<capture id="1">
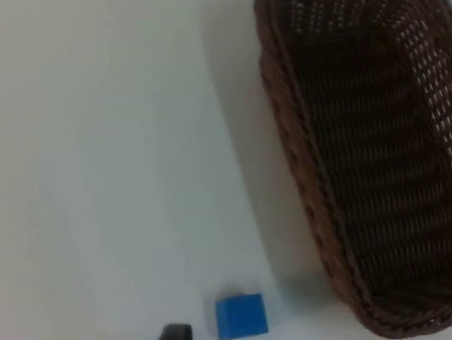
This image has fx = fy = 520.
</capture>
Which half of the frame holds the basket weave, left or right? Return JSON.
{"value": "right"}
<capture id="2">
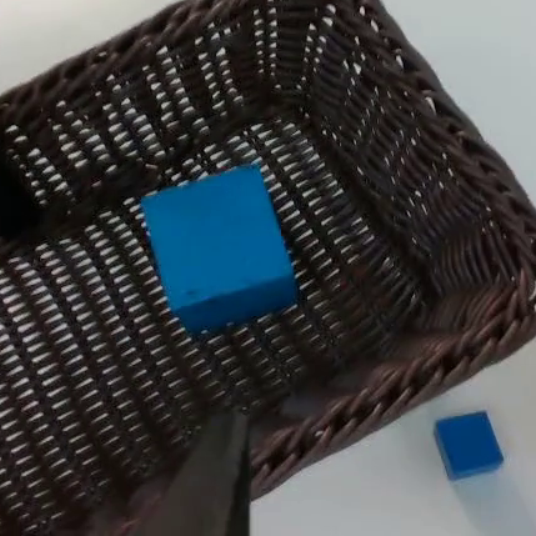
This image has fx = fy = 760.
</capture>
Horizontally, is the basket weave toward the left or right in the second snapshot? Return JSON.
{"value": "left"}
